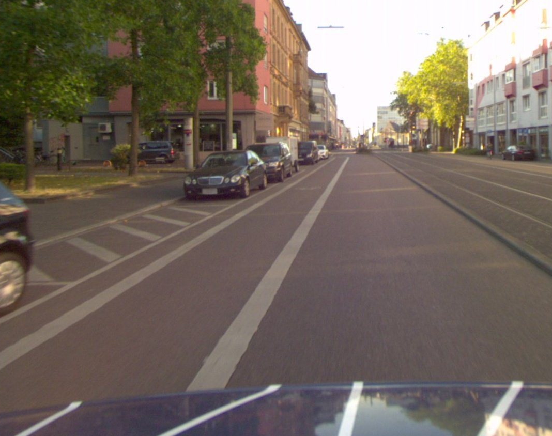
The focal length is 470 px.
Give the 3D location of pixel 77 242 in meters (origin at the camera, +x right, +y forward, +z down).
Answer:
(-3.48, 9.50, 0.36)

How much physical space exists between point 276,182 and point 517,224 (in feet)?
48.0

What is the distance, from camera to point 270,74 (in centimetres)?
3974

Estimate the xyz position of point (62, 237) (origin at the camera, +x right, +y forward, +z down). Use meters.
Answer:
(-3.88, 9.89, 0.29)

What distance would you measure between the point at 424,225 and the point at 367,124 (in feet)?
224

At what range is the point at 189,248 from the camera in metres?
8.34

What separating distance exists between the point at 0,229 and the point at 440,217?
6.99m

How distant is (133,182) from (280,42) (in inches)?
1226

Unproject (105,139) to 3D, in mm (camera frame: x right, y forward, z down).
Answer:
(-12602, 38388, -6239)

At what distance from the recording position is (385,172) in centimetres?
2112

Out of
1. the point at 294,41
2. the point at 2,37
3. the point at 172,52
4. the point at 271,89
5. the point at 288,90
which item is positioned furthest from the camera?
the point at 294,41

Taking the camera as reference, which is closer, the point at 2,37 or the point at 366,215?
the point at 366,215

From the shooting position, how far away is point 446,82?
72087mm

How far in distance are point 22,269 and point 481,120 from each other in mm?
63576

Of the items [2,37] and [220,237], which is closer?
[220,237]

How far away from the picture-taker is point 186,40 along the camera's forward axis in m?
19.4

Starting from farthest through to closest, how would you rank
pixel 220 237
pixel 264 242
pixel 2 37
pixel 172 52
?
1. pixel 172 52
2. pixel 2 37
3. pixel 220 237
4. pixel 264 242

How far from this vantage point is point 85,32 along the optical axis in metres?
12.0

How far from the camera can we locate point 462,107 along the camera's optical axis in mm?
70801

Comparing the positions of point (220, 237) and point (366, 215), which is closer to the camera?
point (220, 237)

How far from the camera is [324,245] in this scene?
7907mm

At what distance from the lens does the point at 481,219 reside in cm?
805

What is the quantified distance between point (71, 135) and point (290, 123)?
2382cm
